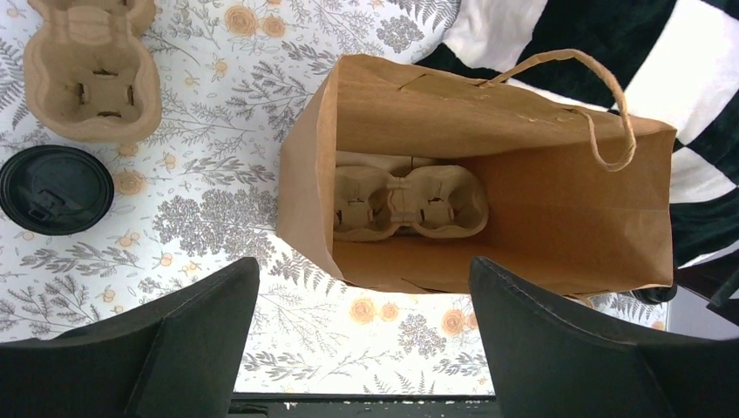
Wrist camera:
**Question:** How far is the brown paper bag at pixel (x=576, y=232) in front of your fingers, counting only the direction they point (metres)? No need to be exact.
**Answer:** Approx. 0.13 metres

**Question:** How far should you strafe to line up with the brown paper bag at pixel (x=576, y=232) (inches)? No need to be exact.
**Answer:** 8 inches to the right

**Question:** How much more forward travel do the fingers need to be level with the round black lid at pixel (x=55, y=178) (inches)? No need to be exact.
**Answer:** Approx. 8 inches

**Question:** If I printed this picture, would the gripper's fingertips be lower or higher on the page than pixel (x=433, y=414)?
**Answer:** Higher

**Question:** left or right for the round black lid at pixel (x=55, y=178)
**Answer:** Left

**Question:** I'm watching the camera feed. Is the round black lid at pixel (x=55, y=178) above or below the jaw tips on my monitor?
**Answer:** Above

